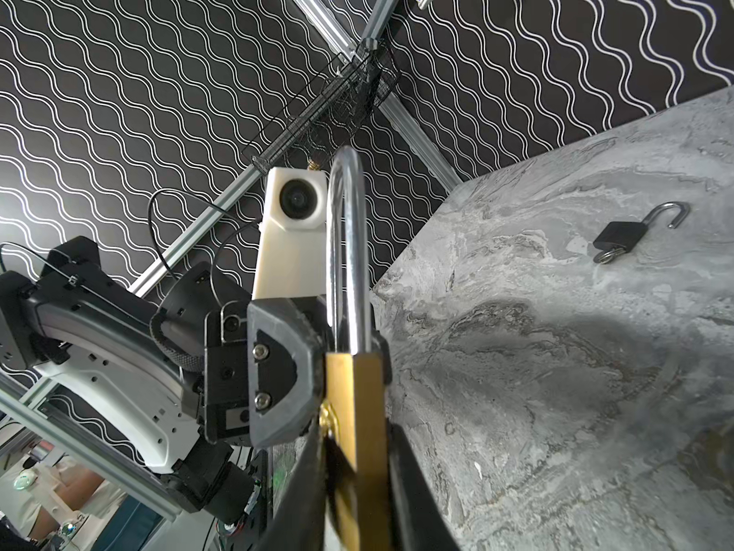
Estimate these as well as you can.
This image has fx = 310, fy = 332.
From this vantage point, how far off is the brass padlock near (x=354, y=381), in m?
0.074 m or so.
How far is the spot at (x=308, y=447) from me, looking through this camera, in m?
Looks like 0.082 m.
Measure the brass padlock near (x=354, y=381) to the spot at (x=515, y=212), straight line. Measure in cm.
Best guess: 50.5 cm.
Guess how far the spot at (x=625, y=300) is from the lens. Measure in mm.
Somewhere near 266 mm.
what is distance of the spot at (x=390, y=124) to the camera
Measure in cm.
Close to 83.5 cm.
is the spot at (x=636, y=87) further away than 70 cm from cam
No
